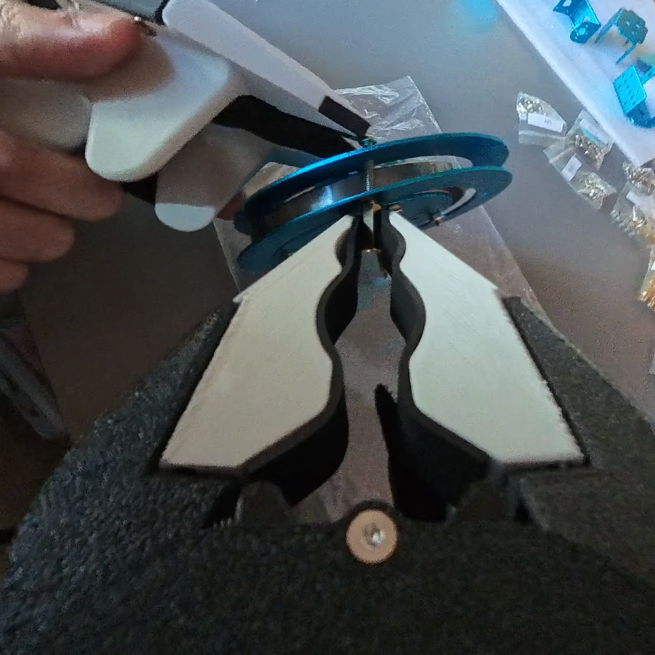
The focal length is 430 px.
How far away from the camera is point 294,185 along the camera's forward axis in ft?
0.453

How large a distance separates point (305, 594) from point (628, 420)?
54 millimetres

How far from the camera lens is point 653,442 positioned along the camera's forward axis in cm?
6.4

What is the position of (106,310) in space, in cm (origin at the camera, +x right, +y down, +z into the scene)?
(-9.6, -1.1, 20.7)

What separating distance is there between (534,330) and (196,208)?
12.9cm

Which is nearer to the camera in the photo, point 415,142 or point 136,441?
point 136,441

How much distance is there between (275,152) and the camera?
0.160 meters

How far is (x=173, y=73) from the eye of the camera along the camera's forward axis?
0.405 ft

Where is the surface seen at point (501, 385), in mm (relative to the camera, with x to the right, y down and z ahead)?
(31, 9, 75)

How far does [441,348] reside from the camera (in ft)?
0.270

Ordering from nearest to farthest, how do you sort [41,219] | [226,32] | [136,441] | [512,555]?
[512,555]
[136,441]
[226,32]
[41,219]

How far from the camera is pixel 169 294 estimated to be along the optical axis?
0.707 feet

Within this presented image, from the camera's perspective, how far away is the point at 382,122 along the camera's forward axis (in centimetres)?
27.9

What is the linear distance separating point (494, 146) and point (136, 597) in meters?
0.151

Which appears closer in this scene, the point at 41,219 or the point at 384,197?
the point at 384,197

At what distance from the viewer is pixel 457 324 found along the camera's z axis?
87mm

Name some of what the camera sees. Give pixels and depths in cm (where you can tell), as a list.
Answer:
- blue disc assembly (379, 174): 13.2 cm
- small brass standoff (370, 253)

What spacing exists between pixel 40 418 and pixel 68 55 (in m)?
0.144
